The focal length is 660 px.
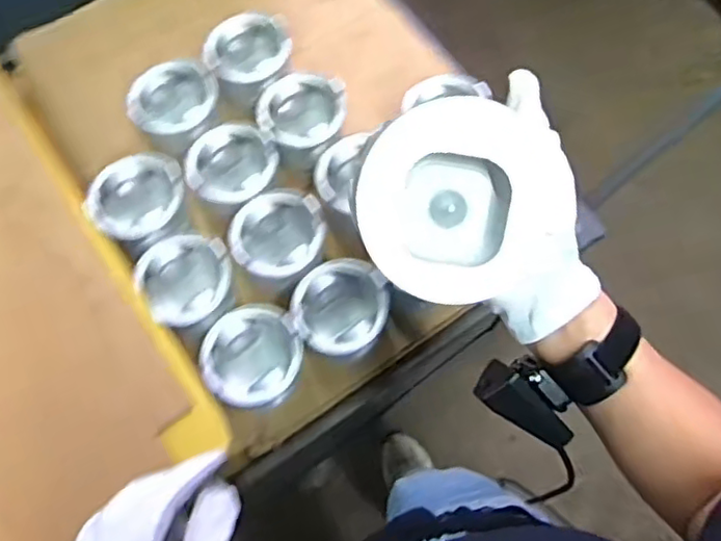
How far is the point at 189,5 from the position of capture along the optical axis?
96.8cm

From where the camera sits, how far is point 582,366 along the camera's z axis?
16.28 inches

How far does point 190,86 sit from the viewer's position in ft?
2.77

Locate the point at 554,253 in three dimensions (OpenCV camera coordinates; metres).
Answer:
(0.118, -0.010, 0.404)

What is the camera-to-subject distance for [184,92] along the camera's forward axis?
2.773ft

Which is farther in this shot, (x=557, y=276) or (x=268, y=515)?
(x=268, y=515)

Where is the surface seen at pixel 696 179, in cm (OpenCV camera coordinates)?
(79.0, -21.4, 155.4)

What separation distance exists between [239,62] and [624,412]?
0.67 m

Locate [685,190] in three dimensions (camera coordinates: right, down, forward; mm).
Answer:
(754, -185, 1536)

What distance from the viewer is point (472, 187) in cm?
35.3

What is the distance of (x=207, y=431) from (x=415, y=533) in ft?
0.74

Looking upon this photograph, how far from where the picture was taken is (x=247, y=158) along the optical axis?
32.55 inches

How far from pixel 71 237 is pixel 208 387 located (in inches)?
8.98

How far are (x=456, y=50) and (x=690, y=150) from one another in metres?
0.69

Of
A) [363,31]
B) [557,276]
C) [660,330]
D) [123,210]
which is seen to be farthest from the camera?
[660,330]

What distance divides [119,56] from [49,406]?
517mm

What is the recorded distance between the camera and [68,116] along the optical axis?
0.92 m

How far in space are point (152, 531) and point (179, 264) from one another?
0.48 metres

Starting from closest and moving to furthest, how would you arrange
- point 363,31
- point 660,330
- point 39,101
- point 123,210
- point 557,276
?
point 557,276 < point 123,210 < point 39,101 < point 363,31 < point 660,330

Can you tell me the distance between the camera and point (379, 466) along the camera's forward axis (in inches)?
55.24

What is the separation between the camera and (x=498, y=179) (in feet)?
1.11

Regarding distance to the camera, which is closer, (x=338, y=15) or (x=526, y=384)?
(x=526, y=384)
